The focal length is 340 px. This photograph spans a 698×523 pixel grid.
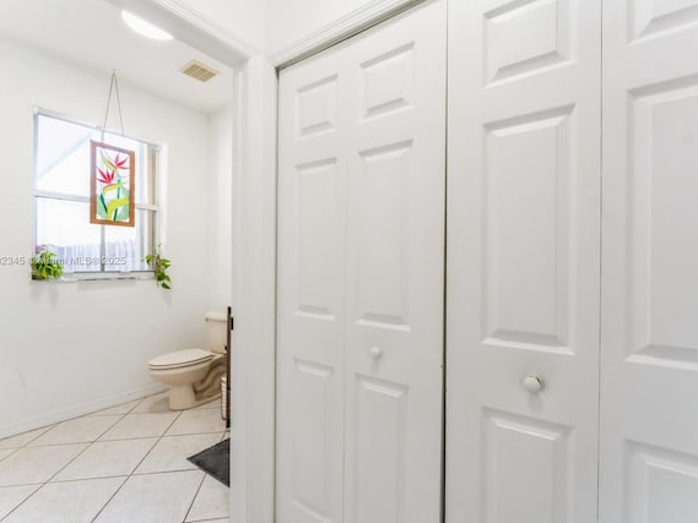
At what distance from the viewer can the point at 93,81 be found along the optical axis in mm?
2653

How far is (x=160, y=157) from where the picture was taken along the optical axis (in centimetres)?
309

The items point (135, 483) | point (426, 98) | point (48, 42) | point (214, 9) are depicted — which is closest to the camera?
point (426, 98)

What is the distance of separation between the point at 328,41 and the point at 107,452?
100 inches

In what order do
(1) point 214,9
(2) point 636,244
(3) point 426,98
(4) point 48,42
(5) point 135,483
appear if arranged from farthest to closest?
(4) point 48,42, (5) point 135,483, (1) point 214,9, (3) point 426,98, (2) point 636,244

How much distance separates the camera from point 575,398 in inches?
30.7

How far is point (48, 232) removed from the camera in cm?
250

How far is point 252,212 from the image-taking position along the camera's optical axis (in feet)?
4.42

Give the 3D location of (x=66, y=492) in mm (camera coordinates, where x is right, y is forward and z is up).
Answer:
(-1395, 1725, -1148)

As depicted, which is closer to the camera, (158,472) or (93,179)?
(158,472)

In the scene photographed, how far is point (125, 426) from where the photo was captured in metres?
2.42

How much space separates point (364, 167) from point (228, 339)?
1.56 meters

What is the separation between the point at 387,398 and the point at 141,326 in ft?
8.58

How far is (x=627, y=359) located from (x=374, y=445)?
76 cm

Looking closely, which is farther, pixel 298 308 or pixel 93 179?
pixel 93 179

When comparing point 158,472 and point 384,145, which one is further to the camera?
point 158,472

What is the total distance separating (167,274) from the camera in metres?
3.07

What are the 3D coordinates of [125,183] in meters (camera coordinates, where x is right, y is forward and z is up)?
(-1.85, 2.87, 0.65)

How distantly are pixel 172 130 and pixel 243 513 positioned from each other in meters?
3.04

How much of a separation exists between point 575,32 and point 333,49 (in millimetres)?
776

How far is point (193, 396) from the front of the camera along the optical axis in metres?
2.74

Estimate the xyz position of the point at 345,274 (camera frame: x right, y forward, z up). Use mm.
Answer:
(-11, 1189, -47)

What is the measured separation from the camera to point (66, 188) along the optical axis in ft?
8.47
